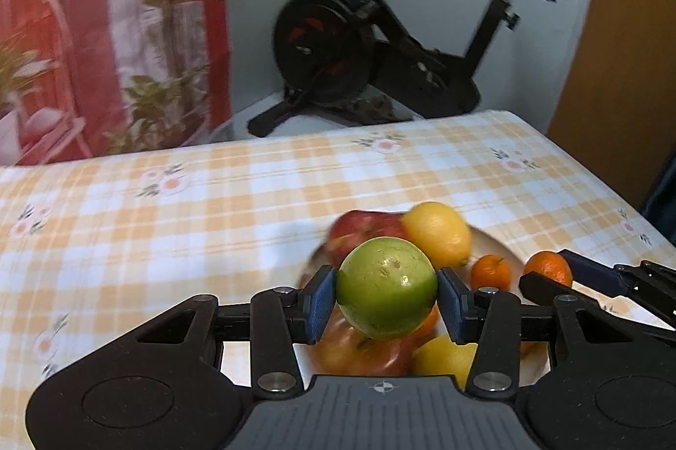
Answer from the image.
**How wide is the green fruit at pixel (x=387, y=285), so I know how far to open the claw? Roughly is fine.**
4 cm

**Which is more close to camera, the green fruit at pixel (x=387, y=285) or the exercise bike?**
the green fruit

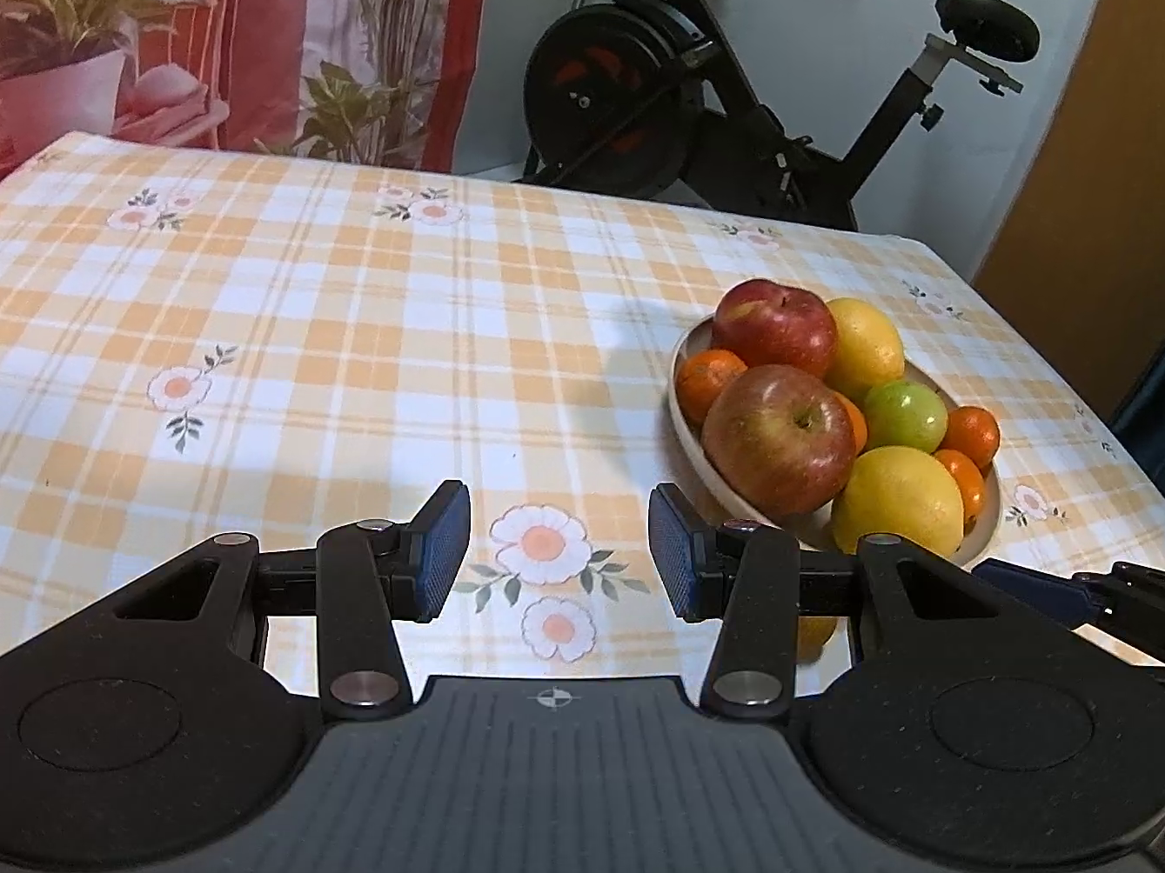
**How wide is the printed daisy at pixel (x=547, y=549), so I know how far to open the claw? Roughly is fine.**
3 cm

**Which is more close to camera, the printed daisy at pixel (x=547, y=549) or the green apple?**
the printed daisy

